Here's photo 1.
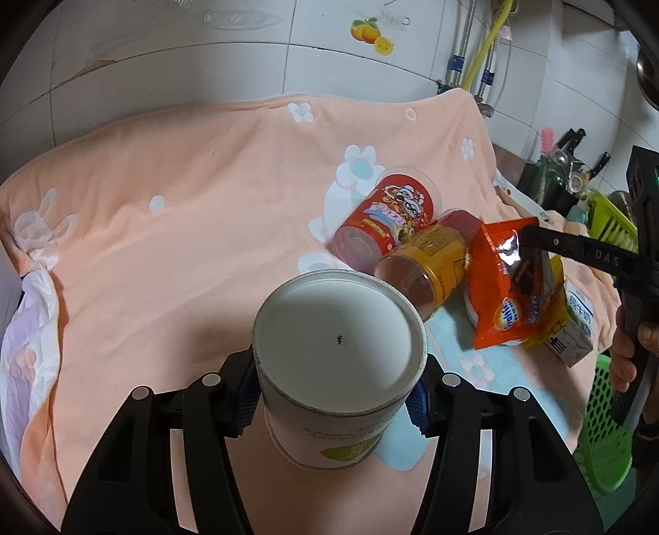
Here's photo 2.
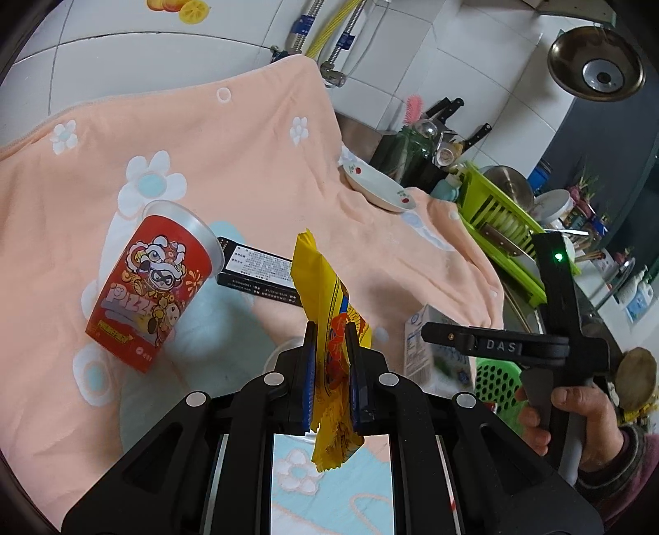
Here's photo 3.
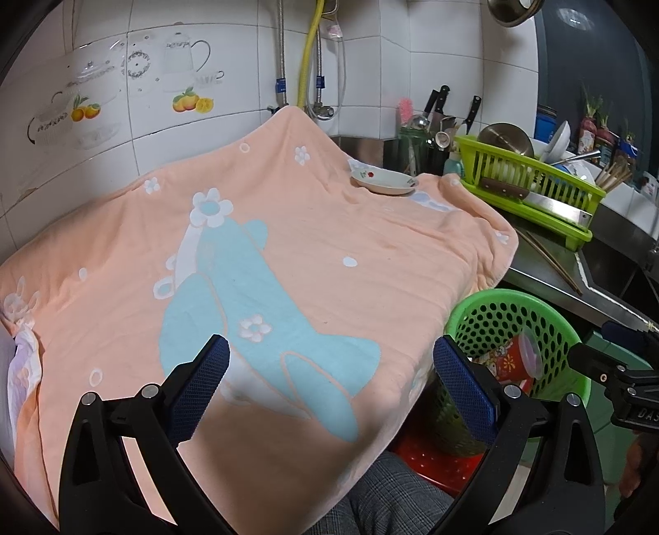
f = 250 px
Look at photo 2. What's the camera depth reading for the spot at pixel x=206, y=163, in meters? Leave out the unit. 0.301
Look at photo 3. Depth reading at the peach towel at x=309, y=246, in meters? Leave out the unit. 0.409
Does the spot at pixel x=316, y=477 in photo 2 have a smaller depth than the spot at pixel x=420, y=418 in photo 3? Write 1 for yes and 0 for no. 1
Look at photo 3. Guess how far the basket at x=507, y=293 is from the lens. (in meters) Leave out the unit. 0.359
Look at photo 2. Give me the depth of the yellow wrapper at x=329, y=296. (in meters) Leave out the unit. 0.114
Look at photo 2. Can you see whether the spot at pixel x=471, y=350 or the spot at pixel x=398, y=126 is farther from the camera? spot at pixel x=398, y=126
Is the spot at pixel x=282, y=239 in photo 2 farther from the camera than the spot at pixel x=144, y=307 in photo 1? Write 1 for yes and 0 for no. 1
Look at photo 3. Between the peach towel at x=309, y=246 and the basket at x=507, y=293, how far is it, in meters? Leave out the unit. 0.350
